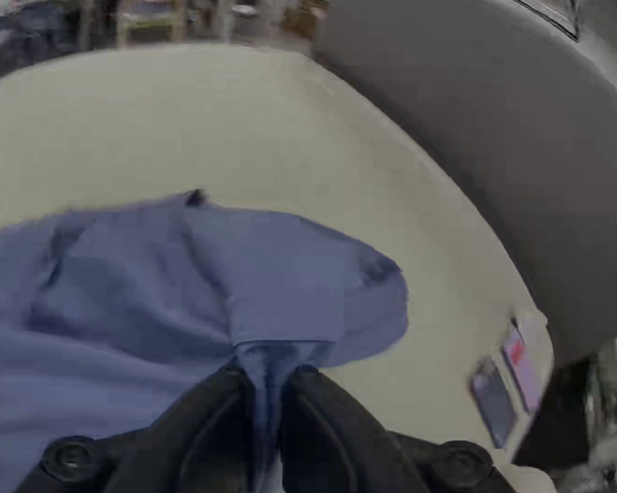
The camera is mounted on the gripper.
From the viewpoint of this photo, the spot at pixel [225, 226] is 30.1 centimetres away.
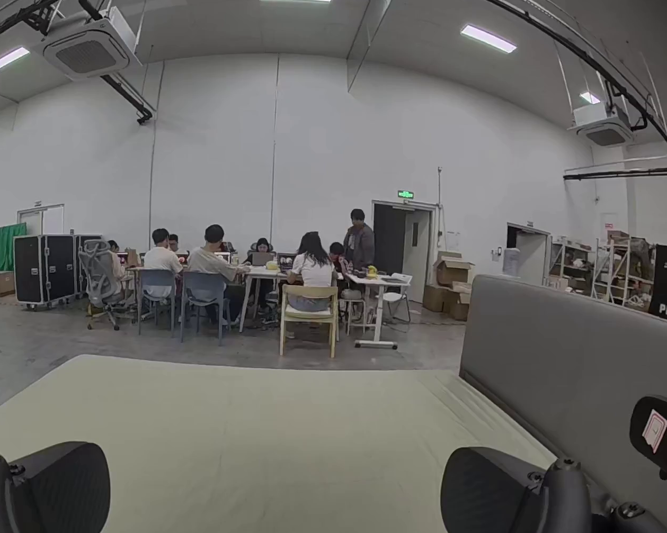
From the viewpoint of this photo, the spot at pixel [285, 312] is 292.9 centimetres away.
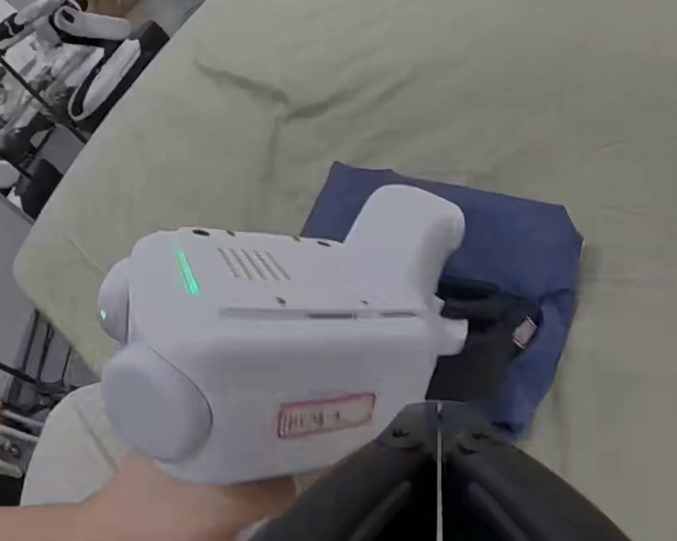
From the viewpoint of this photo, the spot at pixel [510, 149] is 38.1 centimetres away.
